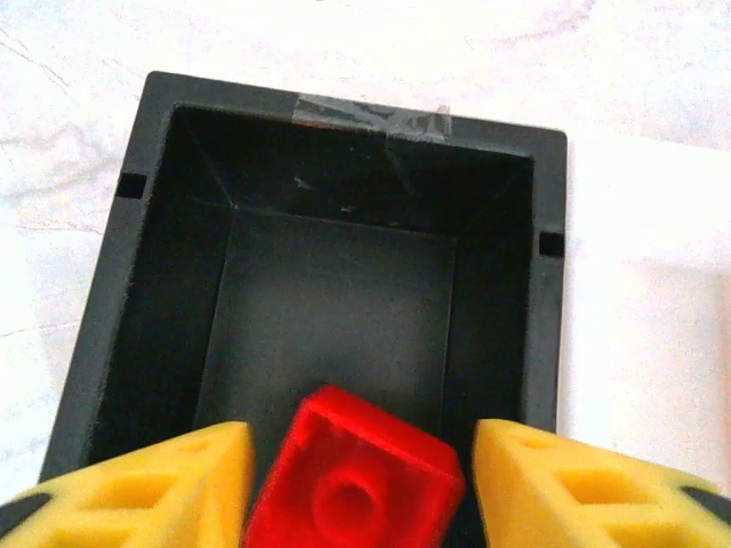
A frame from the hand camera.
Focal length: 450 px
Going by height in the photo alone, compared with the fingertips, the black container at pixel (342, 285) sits higher.
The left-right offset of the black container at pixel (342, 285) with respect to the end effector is 0.8 cm to the left.
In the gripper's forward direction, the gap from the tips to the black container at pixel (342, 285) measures 10.2 cm.
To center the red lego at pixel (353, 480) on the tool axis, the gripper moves 0.2 cm to the left and 3.3 cm down.
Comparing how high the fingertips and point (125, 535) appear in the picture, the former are higher.
